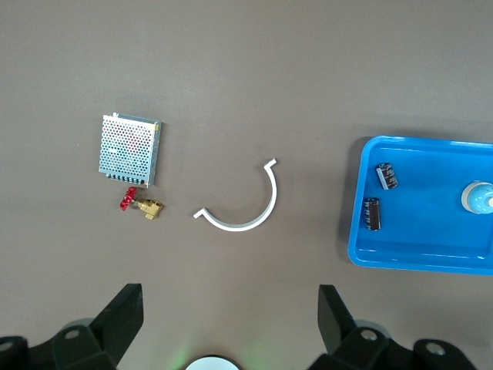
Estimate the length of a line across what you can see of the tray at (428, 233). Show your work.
True size ≈ 26.5 cm
Edge pixels: (419, 270), (428, 138)
Size in pixels = √((428 − 419)² + (270 − 138)²) = 132 px
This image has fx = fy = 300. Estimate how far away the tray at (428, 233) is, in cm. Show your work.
Depth = focal length × true size ÷ size in pixels = 300 × 26.5 ÷ 132 = 60.2 cm
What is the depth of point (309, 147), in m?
0.59
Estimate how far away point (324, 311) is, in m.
0.14
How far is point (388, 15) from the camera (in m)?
0.54
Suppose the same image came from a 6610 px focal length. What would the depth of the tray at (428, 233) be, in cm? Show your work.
Depth = focal length × true size ÷ size in pixels = 6610 × 26.5 ÷ 132 = 1327.0 cm
